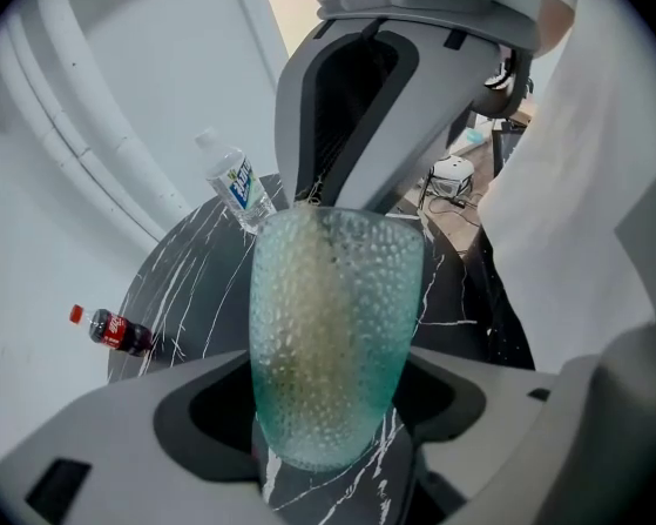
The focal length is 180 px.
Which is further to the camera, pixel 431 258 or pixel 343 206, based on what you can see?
pixel 431 258

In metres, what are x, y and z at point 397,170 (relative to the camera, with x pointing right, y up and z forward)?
(0.021, 0.028, 0.049)

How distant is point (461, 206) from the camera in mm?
1194

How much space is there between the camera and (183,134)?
0.448m

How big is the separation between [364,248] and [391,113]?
0.163 feet

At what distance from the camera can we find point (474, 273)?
0.208m

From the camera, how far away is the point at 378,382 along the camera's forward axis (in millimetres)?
74

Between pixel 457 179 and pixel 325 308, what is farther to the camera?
pixel 457 179

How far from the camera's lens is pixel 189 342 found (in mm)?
228

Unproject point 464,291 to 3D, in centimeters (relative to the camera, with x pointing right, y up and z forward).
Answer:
(17.6, -3.7, 19.8)

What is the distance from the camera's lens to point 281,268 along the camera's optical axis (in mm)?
74

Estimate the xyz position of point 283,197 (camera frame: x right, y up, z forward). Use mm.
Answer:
(-102, 150, 388)

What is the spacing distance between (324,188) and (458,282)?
0.764 feet

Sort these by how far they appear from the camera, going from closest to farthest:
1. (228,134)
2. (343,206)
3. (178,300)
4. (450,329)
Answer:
1. (343,206)
2. (450,329)
3. (178,300)
4. (228,134)

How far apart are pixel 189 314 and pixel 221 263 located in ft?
0.367

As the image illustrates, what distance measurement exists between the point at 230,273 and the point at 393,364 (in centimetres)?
29.9

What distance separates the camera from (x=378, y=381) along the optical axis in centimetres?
7.4

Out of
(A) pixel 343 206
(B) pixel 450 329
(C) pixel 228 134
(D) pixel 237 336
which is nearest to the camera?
(A) pixel 343 206

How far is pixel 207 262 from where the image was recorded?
0.322m

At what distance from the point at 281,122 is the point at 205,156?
22.4cm

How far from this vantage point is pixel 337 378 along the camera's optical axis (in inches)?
2.65

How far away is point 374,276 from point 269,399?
7.6 centimetres

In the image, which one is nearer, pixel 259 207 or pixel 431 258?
pixel 431 258
